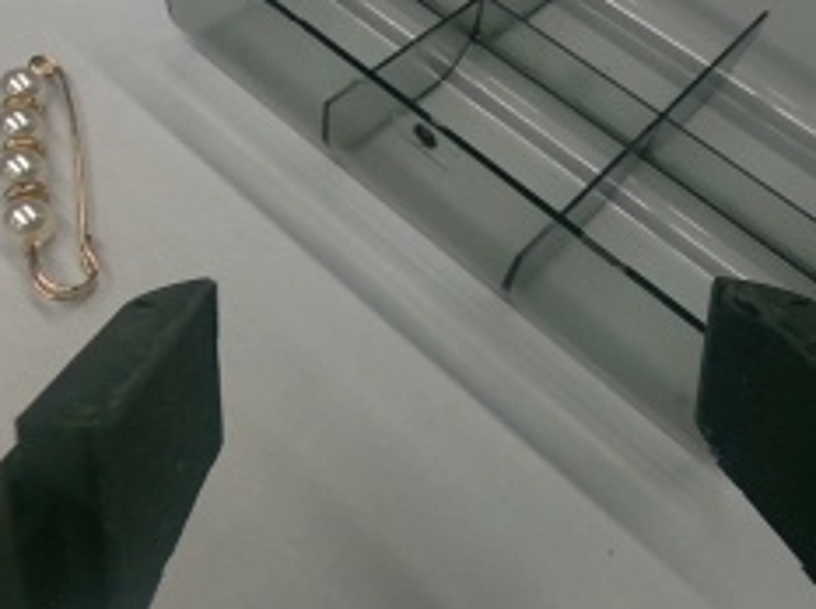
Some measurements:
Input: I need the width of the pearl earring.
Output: roughly 2.0cm
